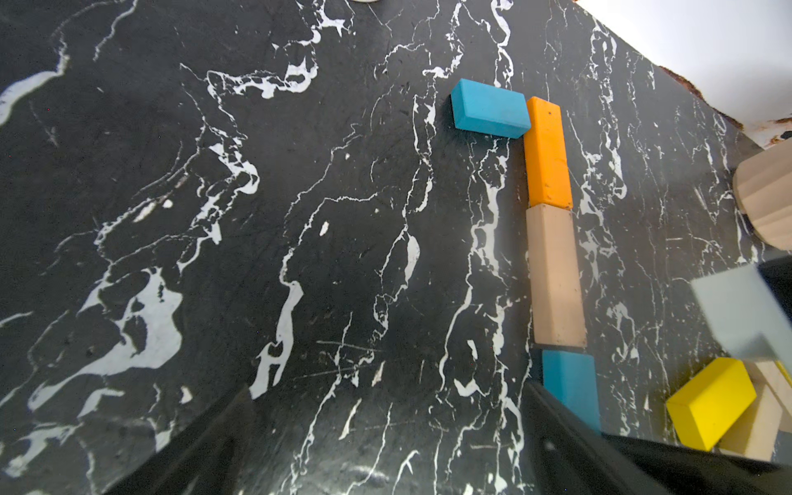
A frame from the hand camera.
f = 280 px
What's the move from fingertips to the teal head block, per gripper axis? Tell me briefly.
Roughly 7.3 centimetres to the right, 7.6 centimetres up and 15.8 centimetres forward.
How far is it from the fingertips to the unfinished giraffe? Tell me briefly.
14.6 centimetres away.
